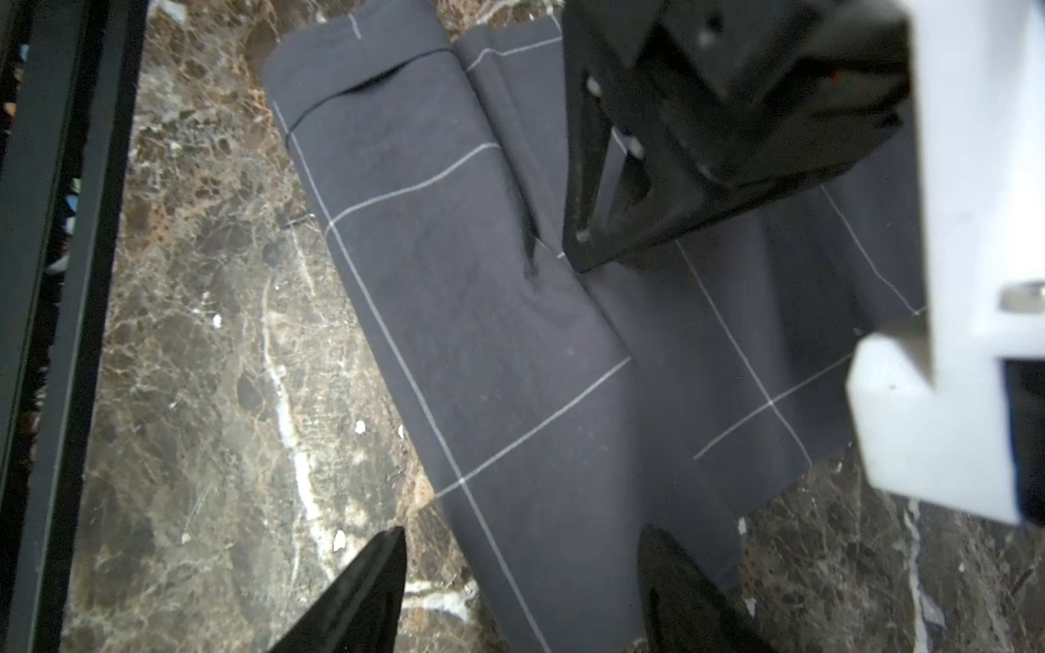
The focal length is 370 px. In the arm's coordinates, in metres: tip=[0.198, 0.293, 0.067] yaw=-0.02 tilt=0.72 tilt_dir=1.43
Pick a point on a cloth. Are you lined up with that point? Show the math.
Cloth: at (480, 340)
Where the gripper would land if lowered straight down: (510, 515)
Offset right in the image ~ -0.012 m
Offset up in the image ~ 0.056 m
Image right, in the arm's axes = (cos(yaw), sin(yaw)) = (cos(-0.02), sin(-0.02)) = (1.000, -0.020)
Image up, in the arm's axes = (-sin(yaw), cos(yaw)) = (0.020, 1.000)
Move = offset right * image right + offset up * image up = -0.012 * (1.000, -0.020) + 0.056 * (0.020, 1.000) = (-0.011, 0.056) m
Goal = tip + move = (0.198, 0.293) + (-0.011, 0.056) = (0.187, 0.349) m
Length of the move = sqrt((-0.011)**2 + 0.056**2) = 0.057 m
Lined up (within 0.02 m)? 0.057 >= 0.02, so no
